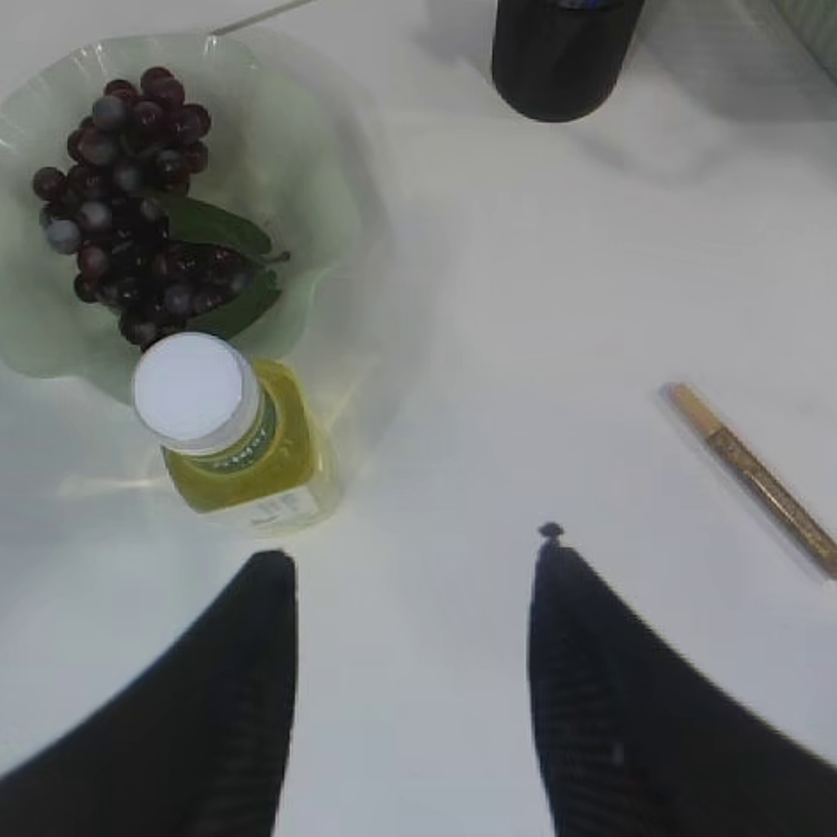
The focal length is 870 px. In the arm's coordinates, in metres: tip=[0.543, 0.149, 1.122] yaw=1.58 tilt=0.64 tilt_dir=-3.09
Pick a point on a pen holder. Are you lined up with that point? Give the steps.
Pen holder: pixel (557, 55)
Going straight down, the gripper lands at: (422, 619)
Offset right in the picture ~ 0.075 m
Offset up in the picture ~ 0.302 m
Picture right, in the arm's axes = (cos(yaw), sin(yaw)) = (cos(1.58), sin(1.58)) = (-0.009, 1.000)
Picture up, in the arm's axes = (-sin(yaw), cos(yaw)) = (-1.000, -0.009)
Move = offset right * picture right + offset up * picture up = 0.075 * (-0.009, 1.000) + 0.302 * (-1.000, -0.009) = (-0.303, 0.072) m
Goal = tip + move = (0.543, 0.149) + (-0.303, 0.072) = (0.240, 0.221) m
Length of the move = sqrt((-0.303)**2 + 0.072**2) = 0.311 m
Lined up (within 0.02 m)? 0.311 >= 0.02, so no
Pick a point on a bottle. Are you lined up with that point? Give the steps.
Bottle: pixel (247, 455)
Going straight down, the gripper lands at: (422, 619)
Offset right in the picture ~ -0.065 m
Offset up in the picture ~ 0.059 m
Picture right, in the arm's axes = (cos(yaw), sin(yaw)) = (cos(1.58), sin(1.58)) = (-0.009, 1.000)
Picture up, in the arm's axes = (-sin(yaw), cos(yaw)) = (-1.000, -0.009)
Move = offset right * picture right + offset up * picture up = -0.065 * (-0.009, 1.000) + 0.059 * (-1.000, -0.009) = (-0.058, -0.066) m
Goal = tip + move = (0.543, 0.149) + (-0.058, -0.066) = (0.485, 0.083) m
Length of the move = sqrt((-0.058)**2 + (-0.066)**2) = 0.088 m
Lined up (within 0.02 m)? 0.088 >= 0.02, so no
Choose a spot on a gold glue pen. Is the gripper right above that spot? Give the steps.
Gold glue pen: pixel (722, 441)
Going straight down, the gripper lands at: (422, 619)
Offset right in the picture ~ 0.164 m
Offset up in the picture ~ 0.096 m
Picture right, in the arm's axes = (cos(yaw), sin(yaw)) = (cos(1.58), sin(1.58)) = (-0.009, 1.000)
Picture up, in the arm's axes = (-sin(yaw), cos(yaw)) = (-1.000, -0.009)
Move = offset right * picture right + offset up * picture up = 0.164 * (-0.009, 1.000) + 0.096 * (-1.000, -0.009) = (-0.097, 0.163) m
Goal = tip + move = (0.543, 0.149) + (-0.097, 0.163) = (0.446, 0.312) m
Length of the move = sqrt((-0.097)**2 + 0.163**2) = 0.190 m
Lined up (within 0.02 m)? 0.190 >= 0.02, so no
